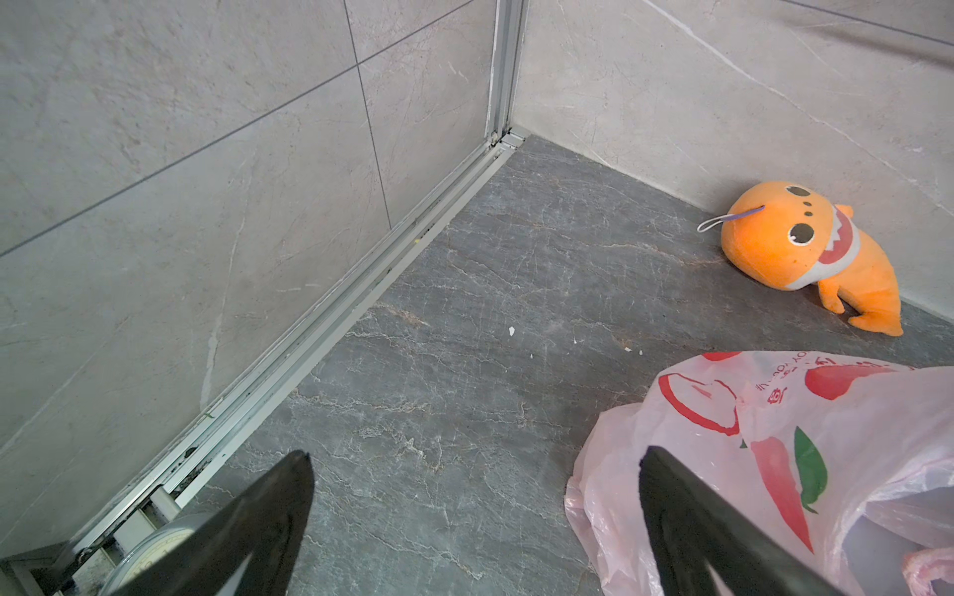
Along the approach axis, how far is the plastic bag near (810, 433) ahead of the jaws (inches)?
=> 2.5 inches.
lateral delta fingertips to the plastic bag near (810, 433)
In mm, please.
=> Best guess: 180 millimetres to the right.
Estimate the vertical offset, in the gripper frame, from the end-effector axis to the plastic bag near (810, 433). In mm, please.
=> Go 59 millimetres down.
